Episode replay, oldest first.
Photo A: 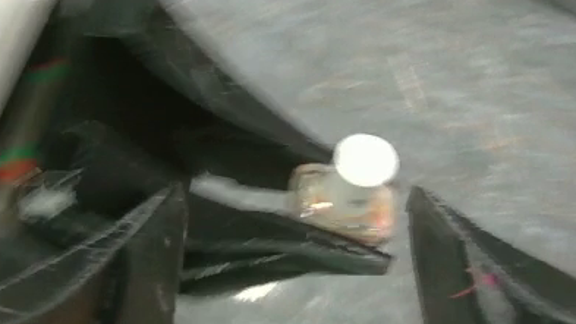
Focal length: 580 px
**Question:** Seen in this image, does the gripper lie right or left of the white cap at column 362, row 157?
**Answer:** Left.

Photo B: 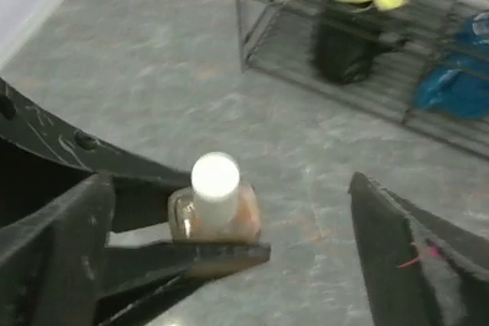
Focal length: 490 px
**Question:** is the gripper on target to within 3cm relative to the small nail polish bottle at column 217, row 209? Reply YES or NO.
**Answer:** YES.

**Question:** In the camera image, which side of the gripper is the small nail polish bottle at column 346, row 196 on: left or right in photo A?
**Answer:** Right.

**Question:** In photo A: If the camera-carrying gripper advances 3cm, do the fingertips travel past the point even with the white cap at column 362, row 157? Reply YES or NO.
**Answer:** YES.

